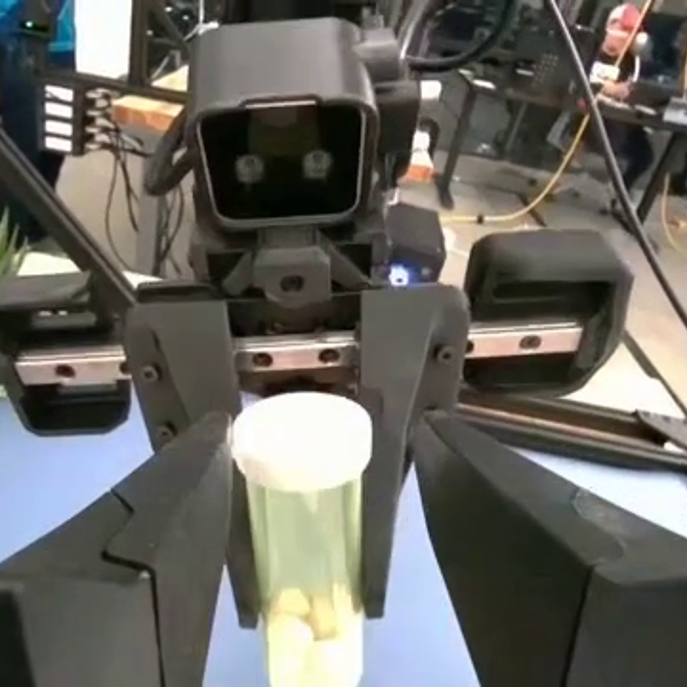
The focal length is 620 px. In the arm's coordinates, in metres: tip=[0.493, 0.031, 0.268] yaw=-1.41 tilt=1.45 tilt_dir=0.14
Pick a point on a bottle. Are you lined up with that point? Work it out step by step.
Bottle: at (300, 516)
Where the gripper would land if lowered straight down: (338, 452)
Gap right in the image ≈ -0.005 m
Gap up in the image ≈ -0.006 m
Image right, in the arm's axes = (cos(yaw), sin(yaw)) = (cos(-1.41), sin(-1.41)) = (0.160, -0.987)
Image up, in the arm's axes = (-sin(yaw), cos(yaw)) = (0.987, 0.160)
Move = gap right · image right + gap up · image up = -0.005 · (0.160, -0.987) + (-0.006) · (0.987, 0.160) = (-0.007, 0.004) m
Target = tip + move = (0.493, 0.031) + (-0.007, 0.004) = (0.486, 0.035) m
Distance to move = √((-0.007)² + 0.004²) = 0.008 m
Lined up (within 0.02 m)? 0.008 < 0.02, so yes
